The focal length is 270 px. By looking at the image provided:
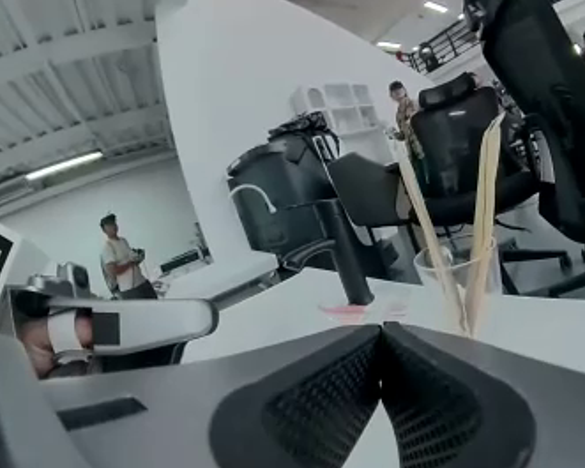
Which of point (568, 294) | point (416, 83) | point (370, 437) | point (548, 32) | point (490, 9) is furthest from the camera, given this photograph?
point (416, 83)

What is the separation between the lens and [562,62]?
0.29 m

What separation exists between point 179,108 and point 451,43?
5723mm

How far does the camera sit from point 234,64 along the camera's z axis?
237.7cm

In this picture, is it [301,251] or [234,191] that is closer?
[301,251]

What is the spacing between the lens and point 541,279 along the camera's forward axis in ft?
2.73

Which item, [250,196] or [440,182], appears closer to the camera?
[440,182]

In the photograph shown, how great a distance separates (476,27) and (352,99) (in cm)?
251.1

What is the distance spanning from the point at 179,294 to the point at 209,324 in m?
1.04

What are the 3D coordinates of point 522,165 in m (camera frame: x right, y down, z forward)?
(1.053, -0.303, 0.907)

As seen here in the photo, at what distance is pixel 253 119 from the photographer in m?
2.42

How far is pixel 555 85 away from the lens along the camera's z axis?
36.6 centimetres

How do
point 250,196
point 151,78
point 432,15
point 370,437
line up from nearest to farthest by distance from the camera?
point 370,437 → point 250,196 → point 151,78 → point 432,15

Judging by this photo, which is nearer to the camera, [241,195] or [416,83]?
[241,195]

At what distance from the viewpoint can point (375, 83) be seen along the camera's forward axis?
298.1cm

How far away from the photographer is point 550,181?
48.5cm

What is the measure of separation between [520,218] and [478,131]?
497mm

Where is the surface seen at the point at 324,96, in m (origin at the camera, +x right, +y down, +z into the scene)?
(0.281, -1.494, 2.687)

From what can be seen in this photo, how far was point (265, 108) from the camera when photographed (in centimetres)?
246.3

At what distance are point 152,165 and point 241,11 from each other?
2.87m

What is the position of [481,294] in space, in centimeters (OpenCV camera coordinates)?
(15.7, 5.8, 19.0)

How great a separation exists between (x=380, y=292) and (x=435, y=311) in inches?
5.31

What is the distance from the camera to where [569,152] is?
1.328 feet
